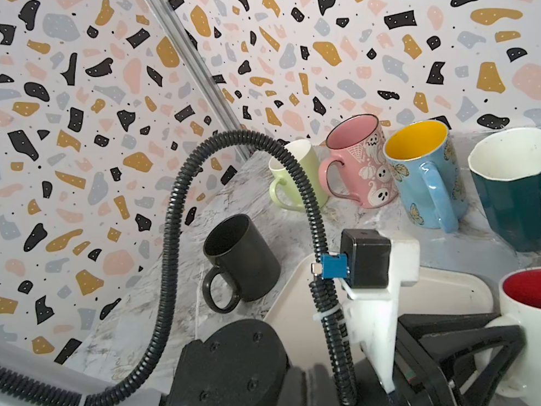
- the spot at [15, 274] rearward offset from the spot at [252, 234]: 187 millimetres
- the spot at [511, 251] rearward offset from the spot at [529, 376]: 145 millimetres
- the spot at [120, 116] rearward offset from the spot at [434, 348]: 596 millimetres
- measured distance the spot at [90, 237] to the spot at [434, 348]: 740 millimetres
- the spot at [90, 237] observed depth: 810 millimetres
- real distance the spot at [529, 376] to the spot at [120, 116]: 828 millimetres
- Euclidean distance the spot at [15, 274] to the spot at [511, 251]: 806 millimetres
